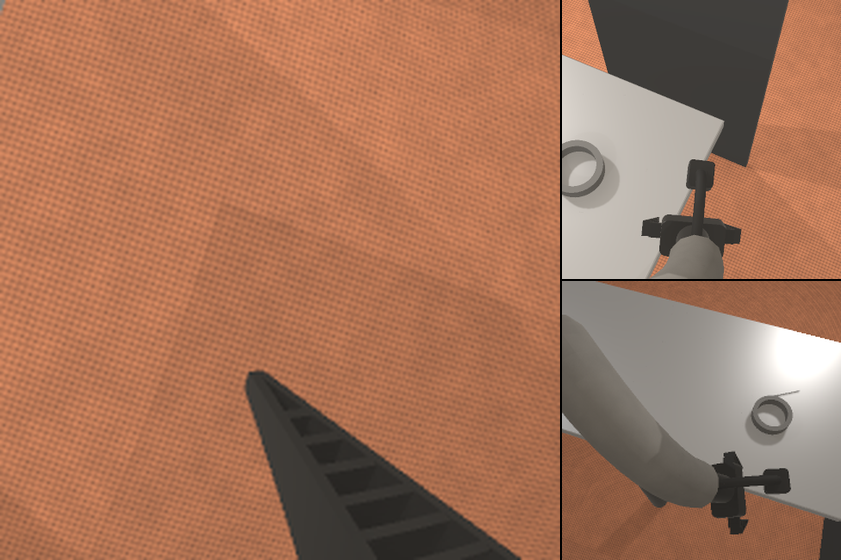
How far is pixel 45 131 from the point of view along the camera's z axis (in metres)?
1.074

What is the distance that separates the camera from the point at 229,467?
118.9 cm

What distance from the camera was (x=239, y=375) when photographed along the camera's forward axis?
3.891 feet

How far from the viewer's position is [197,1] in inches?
45.06
